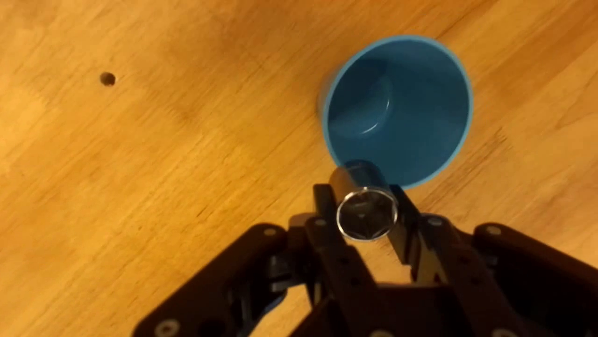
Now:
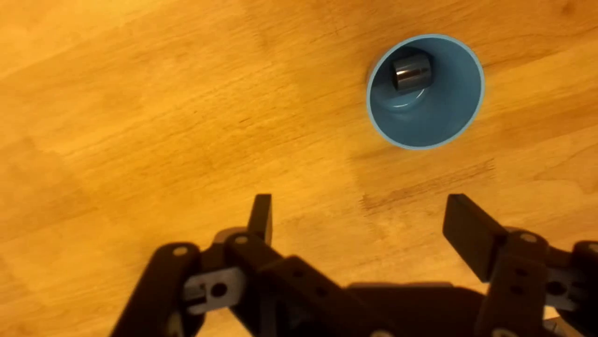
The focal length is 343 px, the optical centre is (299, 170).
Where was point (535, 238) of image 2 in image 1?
on the gripper
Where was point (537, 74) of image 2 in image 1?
[507, 15]
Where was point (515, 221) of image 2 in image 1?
[556, 184]
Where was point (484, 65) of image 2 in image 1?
[444, 32]
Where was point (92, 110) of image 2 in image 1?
[18, 280]
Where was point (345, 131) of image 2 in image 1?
[323, 172]
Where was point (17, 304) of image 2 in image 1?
out of view
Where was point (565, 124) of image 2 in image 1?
[564, 54]
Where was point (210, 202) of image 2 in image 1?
hidden
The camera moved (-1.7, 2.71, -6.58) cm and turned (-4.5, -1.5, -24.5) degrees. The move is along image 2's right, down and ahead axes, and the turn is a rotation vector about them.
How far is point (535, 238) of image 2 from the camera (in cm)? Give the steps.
In image 1: it moves with the camera, so can't triangulate
Estimated depth ≈ 11.7 cm
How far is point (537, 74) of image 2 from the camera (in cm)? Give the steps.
In image 1: (507, 15)
Lens distortion: small
With the camera's turn undone = (507, 15) rotated by (4.5, 1.5, 24.5) degrees = (579, 88)
Disparity in x = 579 − 537 = 42 px
Pixels from centre = 579 − 299 = 280 px
Depth = (focal length × move right − pixels from centre × move ahead) ÷ disparity = (343 × (-1.7) − 280 × (-6.58)) ÷ 42 = (-583.1 − (-1842.4)) ÷ 42 = 1259.3 ÷ 42 = 30.0 cm
